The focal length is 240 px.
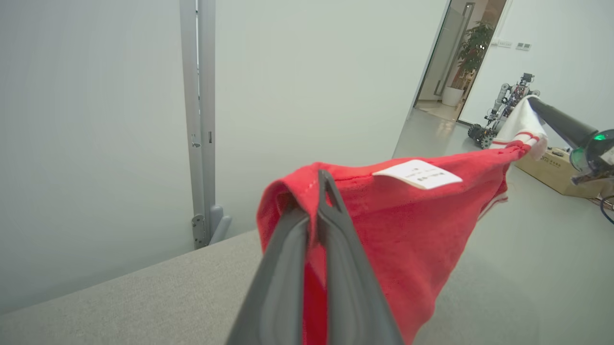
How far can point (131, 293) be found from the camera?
0.332 metres

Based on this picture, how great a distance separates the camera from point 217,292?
35.6 cm

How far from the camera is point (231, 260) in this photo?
40.3cm

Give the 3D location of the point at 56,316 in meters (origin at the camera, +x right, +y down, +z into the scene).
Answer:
(-0.333, 0.202, 0.288)

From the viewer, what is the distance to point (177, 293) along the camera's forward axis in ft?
1.130

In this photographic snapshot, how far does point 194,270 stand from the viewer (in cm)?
38.0

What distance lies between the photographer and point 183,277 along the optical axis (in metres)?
0.366

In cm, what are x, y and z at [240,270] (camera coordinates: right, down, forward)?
(-11.0, 17.6, 38.9)

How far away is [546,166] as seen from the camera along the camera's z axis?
2.090 m

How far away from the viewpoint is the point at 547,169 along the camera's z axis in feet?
6.817

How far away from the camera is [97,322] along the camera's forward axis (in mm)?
293
